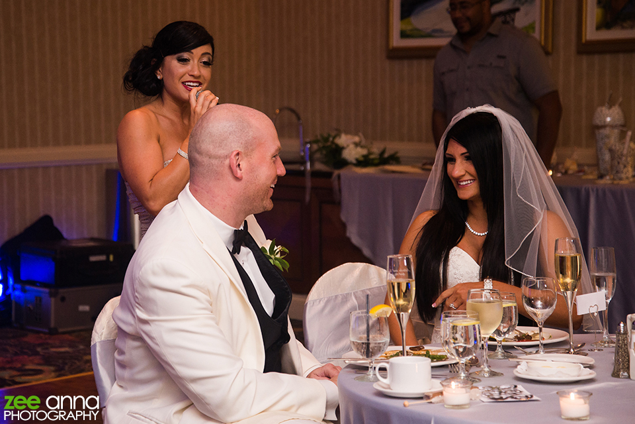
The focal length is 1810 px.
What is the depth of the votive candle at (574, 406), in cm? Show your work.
Opposite edges: (556, 393), (592, 393)
Actual size ≈ 6.6 cm
Size in pixels = 592 − 556 = 36 px
Depth = focal length × actual size ÷ size in pixels = 1810 × 6.6 ÷ 36 = 331.8 cm
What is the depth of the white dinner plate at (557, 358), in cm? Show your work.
Opposite edges: (510, 358), (593, 364)
Actual size ≈ 17.1 cm
Size in pixels = √((593 − 510)² + (364 − 358)²) = 83 px
Depth = focal length × actual size ÷ size in pixels = 1810 × 17.1 ÷ 83 = 372.9 cm
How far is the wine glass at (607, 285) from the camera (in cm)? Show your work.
Opposite edges: (603, 246), (602, 346)
Actual size ≈ 21.8 cm
Size in pixels = √((603 − 602)² + (346 − 246)²) = 100 px
Depth = focal length × actual size ÷ size in pixels = 1810 × 21.8 ÷ 100 = 394.6 cm
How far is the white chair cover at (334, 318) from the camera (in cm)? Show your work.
Opposite edges: (382, 267), (319, 361)
Actual size ≈ 27.9 cm
Size in pixels = √((382 − 319)² + (361 − 267)²) = 113 px
Depth = focal length × actual size ÷ size in pixels = 1810 × 27.9 ÷ 113 = 446.9 cm
